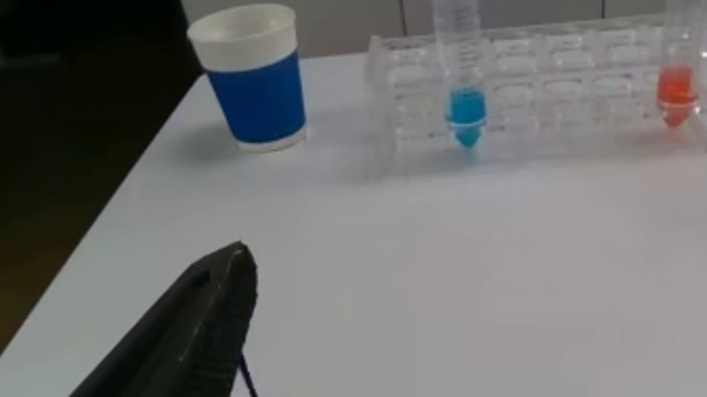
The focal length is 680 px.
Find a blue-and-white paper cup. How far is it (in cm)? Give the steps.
Position in the image: (244, 40)
Opposite edges: (240, 6), (255, 150)
Size in the image = √((255 - 240)² + (150 - 6)²) = 145 px
Physical size ≈ 10.7 cm
Distance from the camera = focal length · physical size / size in the image = 680 · 10.7 / 145 = 50.2 cm
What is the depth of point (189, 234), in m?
0.45
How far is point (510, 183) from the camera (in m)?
0.46
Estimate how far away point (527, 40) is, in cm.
47.5
